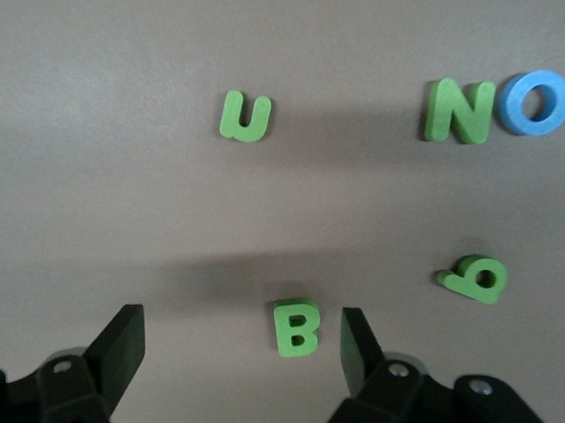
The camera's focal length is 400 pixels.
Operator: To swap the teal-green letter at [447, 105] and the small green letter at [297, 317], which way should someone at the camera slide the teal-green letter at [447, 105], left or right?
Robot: Left.
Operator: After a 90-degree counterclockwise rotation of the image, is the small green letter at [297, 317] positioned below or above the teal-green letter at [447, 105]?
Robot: Below.
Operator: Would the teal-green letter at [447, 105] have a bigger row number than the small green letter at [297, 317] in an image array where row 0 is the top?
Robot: No.
